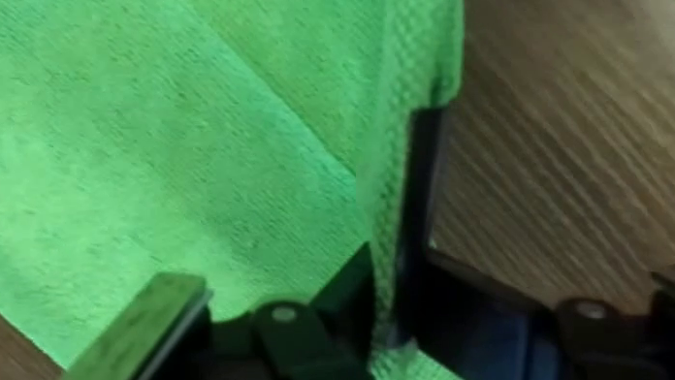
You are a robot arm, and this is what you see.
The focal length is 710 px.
Query: Need depth of the spot at (359,259) from the camera. Roughly is fine.
Result: 161 mm
Query: I want to know how far the spot at (145,331) is from the camera. Roughly is fine.
Result: 113 mm
Query: Find which of the spot at (80,277) and the spot at (617,84) lies farther from the camera.
Result: The spot at (80,277)
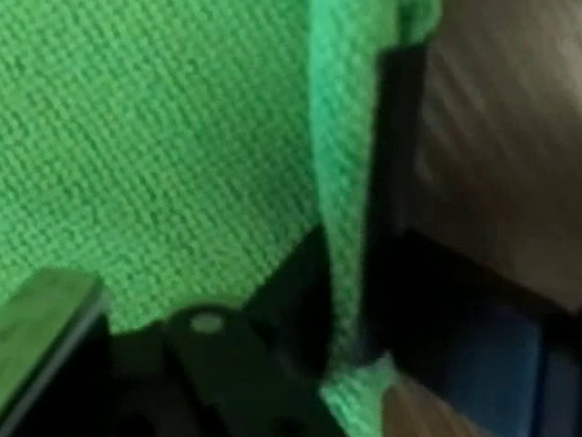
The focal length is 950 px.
Query: Need depth of the spot at (325,243) from the camera. Roughly is fine.
Result: 152 mm
Query: I want to know how far the spot at (180,33) is from the camera. Roughly is fine.
Result: 148 mm
